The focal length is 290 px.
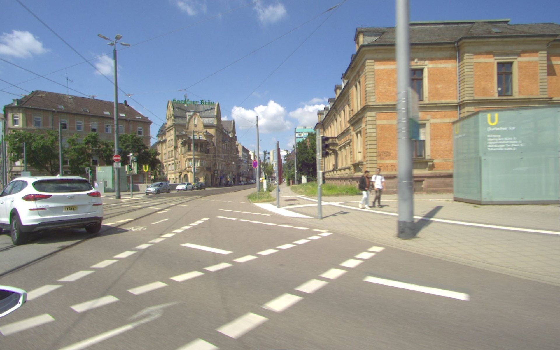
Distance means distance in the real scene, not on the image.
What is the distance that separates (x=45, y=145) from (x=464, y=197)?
5756cm

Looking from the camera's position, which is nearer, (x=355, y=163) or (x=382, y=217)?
(x=382, y=217)

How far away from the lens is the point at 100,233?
8164 millimetres

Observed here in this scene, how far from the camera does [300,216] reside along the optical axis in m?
12.3

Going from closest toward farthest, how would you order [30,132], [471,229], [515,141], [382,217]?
[471,229] → [382,217] → [515,141] → [30,132]

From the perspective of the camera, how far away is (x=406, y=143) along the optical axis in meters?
7.49

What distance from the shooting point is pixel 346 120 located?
3283cm

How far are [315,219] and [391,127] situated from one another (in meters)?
13.8

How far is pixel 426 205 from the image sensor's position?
13641mm

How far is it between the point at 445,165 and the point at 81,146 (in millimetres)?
59998

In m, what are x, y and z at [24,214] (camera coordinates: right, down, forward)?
(-5.97, 0.77, 6.67)

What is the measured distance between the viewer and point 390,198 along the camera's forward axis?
1942 cm

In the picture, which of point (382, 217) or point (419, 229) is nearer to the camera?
point (419, 229)

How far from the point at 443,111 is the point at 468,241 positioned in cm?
1791

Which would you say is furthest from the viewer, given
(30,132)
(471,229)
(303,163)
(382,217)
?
(303,163)

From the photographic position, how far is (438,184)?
2166 cm

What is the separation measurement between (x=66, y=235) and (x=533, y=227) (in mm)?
12867

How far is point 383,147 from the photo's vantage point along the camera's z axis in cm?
2184

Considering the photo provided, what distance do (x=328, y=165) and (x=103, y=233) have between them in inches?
1662

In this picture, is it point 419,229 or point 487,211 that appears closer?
point 419,229

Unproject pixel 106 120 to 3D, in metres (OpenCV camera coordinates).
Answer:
(-38.20, -12.63, 62.98)

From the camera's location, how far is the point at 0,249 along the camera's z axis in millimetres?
6197

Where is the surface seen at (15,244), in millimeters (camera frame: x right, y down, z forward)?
(-6297, 1469, 6796)
